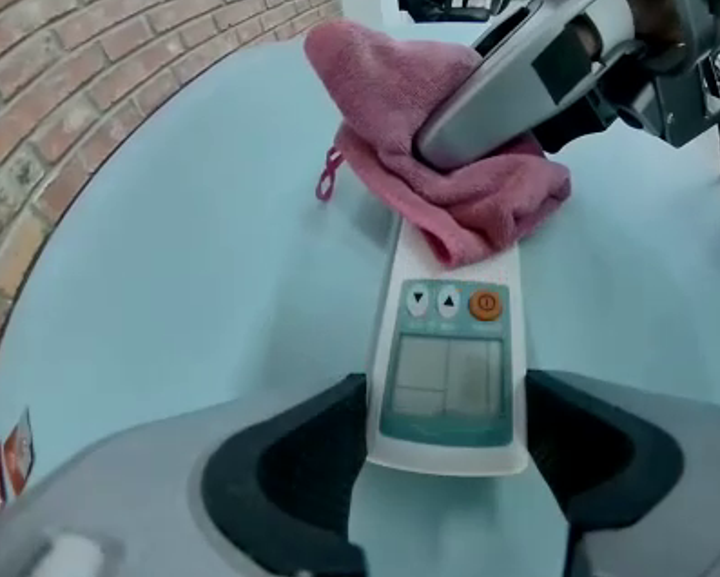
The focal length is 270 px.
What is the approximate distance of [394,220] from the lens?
14.6 cm

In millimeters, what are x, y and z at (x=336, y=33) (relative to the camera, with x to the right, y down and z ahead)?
(-16, -95, 82)

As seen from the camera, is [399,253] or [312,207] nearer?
[399,253]

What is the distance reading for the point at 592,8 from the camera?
1.56 inches

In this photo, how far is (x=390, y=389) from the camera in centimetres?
9.7

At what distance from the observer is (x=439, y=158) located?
9.5cm

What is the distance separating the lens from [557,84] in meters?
0.06

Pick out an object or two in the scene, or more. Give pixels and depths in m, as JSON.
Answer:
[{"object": "remote control", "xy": [445, 329], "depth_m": 0.097}]

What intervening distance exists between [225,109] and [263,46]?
1.150ft

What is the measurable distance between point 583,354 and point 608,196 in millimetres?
105

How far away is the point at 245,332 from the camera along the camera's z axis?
0.473 feet

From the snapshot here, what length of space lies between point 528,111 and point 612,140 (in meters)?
0.15

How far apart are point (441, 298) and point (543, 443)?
0.199 feet

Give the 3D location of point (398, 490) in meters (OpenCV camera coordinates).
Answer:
(0.009, 0.075, 0.093)

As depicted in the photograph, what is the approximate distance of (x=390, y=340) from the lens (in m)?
0.10

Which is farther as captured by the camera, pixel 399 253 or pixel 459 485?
pixel 399 253

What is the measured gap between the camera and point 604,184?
0.387 ft
